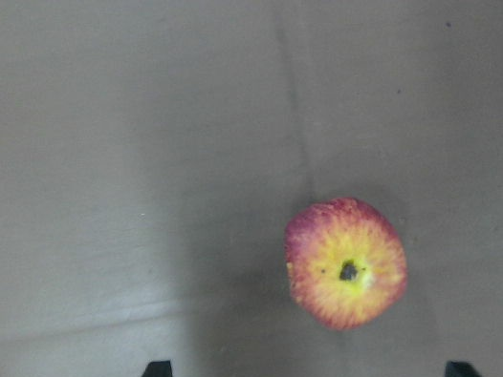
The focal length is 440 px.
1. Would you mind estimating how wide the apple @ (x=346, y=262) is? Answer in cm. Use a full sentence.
The apple @ (x=346, y=262) has a width of 7.2 cm.
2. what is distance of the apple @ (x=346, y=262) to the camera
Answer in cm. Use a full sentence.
The estimated depth of the apple @ (x=346, y=262) from the camera is 26.4 cm.
